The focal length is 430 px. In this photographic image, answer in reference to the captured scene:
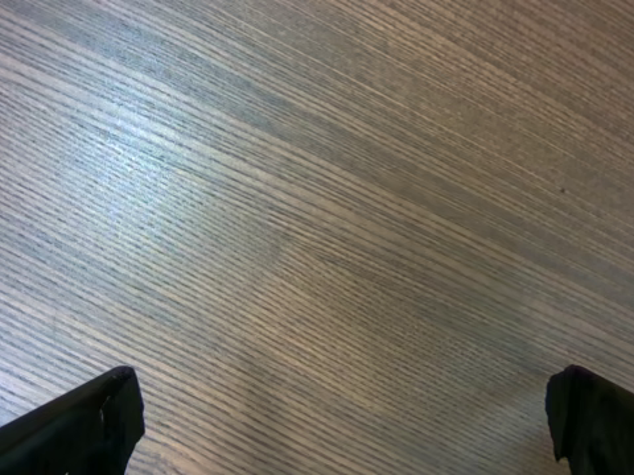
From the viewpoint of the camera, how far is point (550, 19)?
18.1 centimetres

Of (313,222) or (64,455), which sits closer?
(64,455)

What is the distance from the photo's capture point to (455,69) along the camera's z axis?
177 mm

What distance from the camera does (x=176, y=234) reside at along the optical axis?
167mm

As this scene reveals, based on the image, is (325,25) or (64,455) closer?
(64,455)

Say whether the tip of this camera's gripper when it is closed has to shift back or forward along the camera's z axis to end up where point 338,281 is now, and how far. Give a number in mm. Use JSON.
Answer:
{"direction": "forward", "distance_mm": 75}

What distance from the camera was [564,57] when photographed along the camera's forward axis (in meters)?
0.181

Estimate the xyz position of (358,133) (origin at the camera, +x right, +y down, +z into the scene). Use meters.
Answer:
(0.017, -0.042, 0.173)

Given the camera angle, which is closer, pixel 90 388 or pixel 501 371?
pixel 90 388

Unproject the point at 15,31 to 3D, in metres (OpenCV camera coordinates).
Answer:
(-0.111, -0.077, 0.168)

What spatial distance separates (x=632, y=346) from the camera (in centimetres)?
17.6

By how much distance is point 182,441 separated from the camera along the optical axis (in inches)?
6.43

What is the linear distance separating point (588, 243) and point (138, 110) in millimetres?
193

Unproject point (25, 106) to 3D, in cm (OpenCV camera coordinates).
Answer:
(-10.7, -4.8, 16.6)

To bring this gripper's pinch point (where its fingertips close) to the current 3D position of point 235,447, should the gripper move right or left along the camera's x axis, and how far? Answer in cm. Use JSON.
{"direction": "left", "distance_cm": 3.8}

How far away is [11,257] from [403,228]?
146mm

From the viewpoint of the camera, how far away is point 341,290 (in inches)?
6.68

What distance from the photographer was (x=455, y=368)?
6.73 inches

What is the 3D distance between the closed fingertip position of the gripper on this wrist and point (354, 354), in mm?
75

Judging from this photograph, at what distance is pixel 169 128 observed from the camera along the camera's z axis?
0.555 ft

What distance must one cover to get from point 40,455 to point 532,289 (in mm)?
171

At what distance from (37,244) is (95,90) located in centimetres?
6.1

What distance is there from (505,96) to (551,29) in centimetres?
3.9

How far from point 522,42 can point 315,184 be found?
111mm

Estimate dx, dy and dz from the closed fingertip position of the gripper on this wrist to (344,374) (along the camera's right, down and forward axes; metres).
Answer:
(0.004, 0.020, 0.073)
